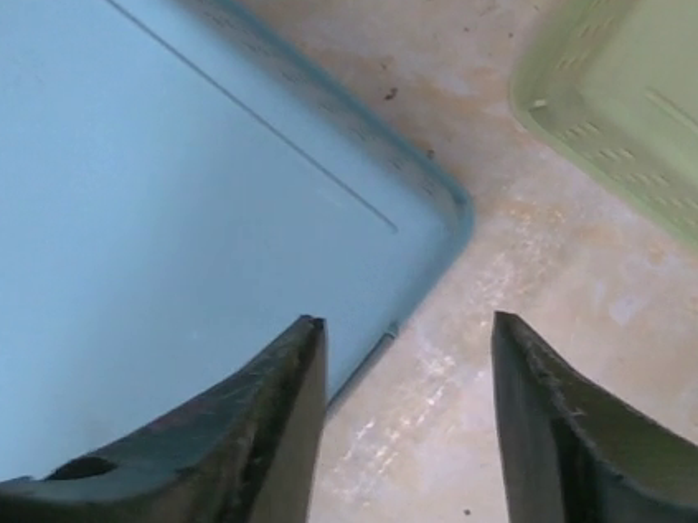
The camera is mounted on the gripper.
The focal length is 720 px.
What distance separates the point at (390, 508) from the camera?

I'd estimate 32.2 cm.

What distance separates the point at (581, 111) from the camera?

I'd estimate 21.4 cm.

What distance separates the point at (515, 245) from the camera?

I'd estimate 29.7 cm.

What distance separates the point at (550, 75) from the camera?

I'd estimate 27.9 cm.

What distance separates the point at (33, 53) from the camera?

I'd estimate 21.8 cm.

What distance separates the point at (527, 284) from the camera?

I'd estimate 29.9 cm.

